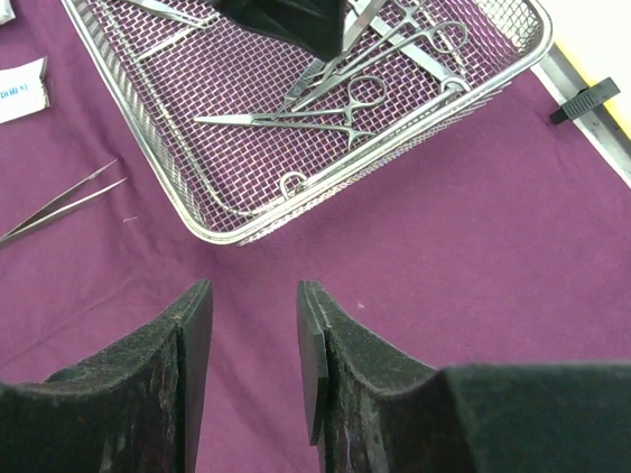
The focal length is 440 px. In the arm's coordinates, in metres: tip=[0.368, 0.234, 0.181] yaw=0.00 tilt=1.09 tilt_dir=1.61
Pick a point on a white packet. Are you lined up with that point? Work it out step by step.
White packet: pixel (1, 96)
Where the gripper would land if lowered vertically: (275, 307)
Error right in the image ≈ -0.213 m
Error up in the image ≈ 0.163 m
Image right, in the arm's axes = (cos(yaw), sin(yaw)) = (cos(0.00), sin(0.00)) = (1.000, 0.000)
Image up, in the arm's axes = (-sin(yaw), cos(yaw)) = (0.000, 1.000)
Move = error right · image right + error up · image up = -0.213 · (1.000, 0.000) + 0.163 · (0.000, 1.000) = (-0.213, 0.163) m
Goal = tip + move = (0.368, 0.234) + (-0.213, 0.163) = (0.155, 0.397) m
Length of the move = √((-0.213)² + 0.163²) = 0.268 m
Lined up (within 0.02 m)? 0.268 ≥ 0.02, so no
